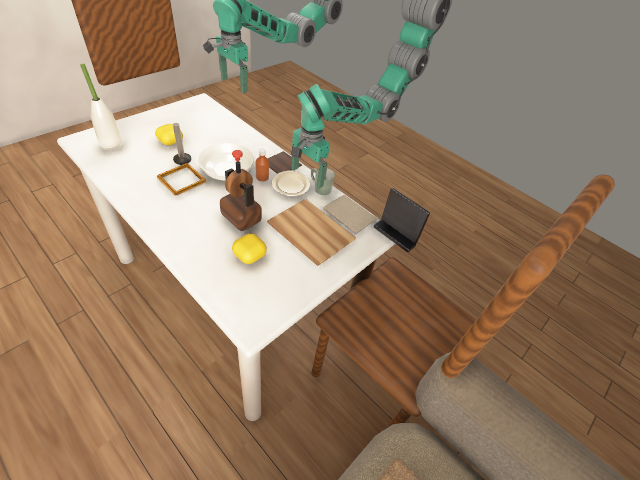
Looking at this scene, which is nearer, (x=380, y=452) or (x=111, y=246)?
(x=380, y=452)

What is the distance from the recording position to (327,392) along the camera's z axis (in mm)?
1722

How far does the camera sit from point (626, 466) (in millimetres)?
1645

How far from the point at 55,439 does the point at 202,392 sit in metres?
0.555

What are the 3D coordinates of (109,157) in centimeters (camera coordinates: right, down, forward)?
(-82.2, -32.2, 150.5)

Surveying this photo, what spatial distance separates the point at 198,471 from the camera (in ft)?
4.816

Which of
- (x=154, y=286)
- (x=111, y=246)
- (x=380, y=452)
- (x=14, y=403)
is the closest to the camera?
(x=380, y=452)

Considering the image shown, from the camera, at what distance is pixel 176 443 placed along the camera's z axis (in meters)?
1.523

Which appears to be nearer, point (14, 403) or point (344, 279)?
point (344, 279)

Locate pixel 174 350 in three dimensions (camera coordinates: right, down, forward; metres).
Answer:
(-0.670, 0.509, 1.777)

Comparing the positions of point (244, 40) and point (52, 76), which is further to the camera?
point (244, 40)

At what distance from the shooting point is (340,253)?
129.9cm

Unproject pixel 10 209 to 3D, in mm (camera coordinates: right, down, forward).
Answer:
(-1797, -177, 2239)

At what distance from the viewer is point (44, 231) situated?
2158mm

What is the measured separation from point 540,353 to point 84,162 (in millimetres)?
2262

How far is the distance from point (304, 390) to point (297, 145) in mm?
1138

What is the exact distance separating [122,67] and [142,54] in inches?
4.68

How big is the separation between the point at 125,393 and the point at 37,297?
2.345 feet

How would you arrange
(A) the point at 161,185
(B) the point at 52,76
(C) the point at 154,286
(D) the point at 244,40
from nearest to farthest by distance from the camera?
(A) the point at 161,185
(C) the point at 154,286
(B) the point at 52,76
(D) the point at 244,40

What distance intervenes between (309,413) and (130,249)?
4.096 ft

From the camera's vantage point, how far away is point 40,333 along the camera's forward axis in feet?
5.786

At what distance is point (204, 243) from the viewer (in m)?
1.265

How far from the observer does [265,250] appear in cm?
122.5
